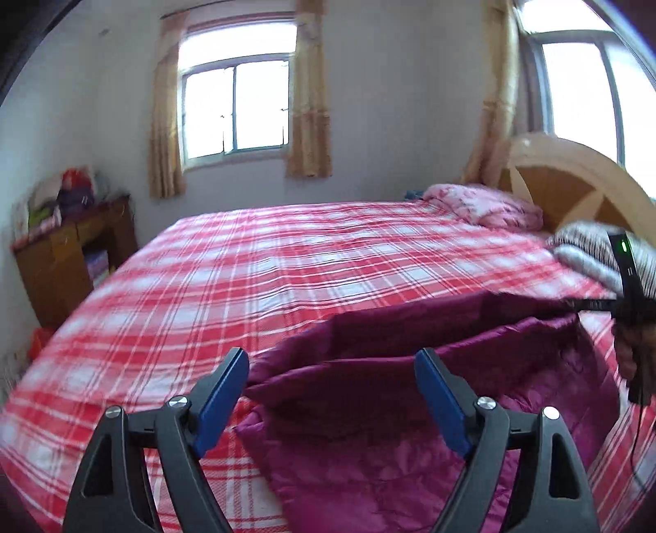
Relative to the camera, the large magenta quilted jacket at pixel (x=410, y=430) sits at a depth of 192 millimeters.
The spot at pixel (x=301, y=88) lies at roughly 1593 millimeters from the camera.
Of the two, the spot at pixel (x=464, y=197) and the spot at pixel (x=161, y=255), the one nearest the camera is the spot at pixel (x=161, y=255).
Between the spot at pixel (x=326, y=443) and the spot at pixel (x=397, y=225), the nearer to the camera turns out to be the spot at pixel (x=326, y=443).
